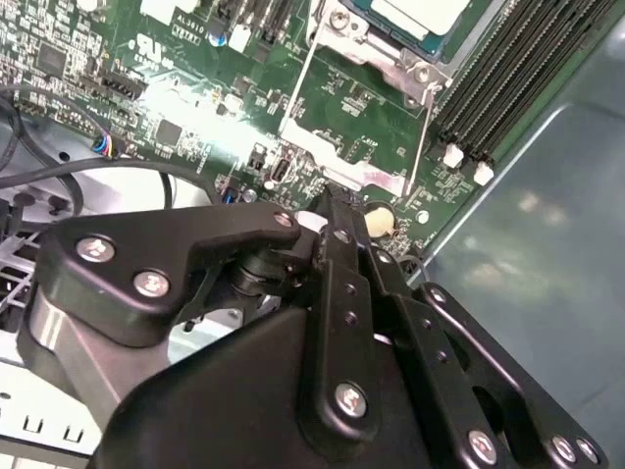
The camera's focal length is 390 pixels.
From the viewpoint of this photo, point (273,91) is 189 millimetres away.
Point (160,27) and point (397,245) differ in depth, and the closer of them is point (160,27).
Seen from the camera, point (210,88) lies at a depth of 187 millimetres.
The distance between the lens and point (290,93) is 190 millimetres.
Between point (201,366) and point (602,245), the one lying at greater depth is point (602,245).
Measured point to point, point (160,27) and point (201,366) are 166 millimetres apart.
